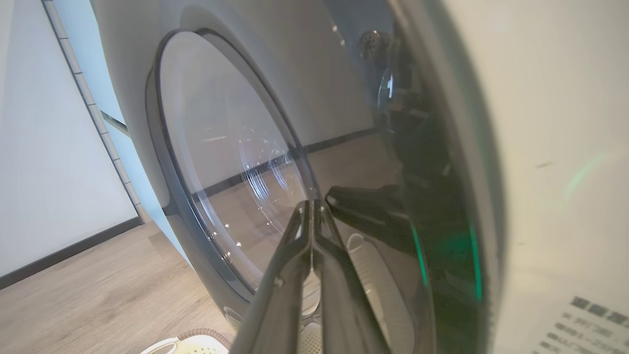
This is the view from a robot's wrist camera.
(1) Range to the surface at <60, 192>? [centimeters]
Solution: Depth: 83.4 cm.
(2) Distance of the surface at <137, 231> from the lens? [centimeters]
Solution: Maybe 101.8 cm.
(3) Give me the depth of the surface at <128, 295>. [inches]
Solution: Its depth is about 28.6 in.
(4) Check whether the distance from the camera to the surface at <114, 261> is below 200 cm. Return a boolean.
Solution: True
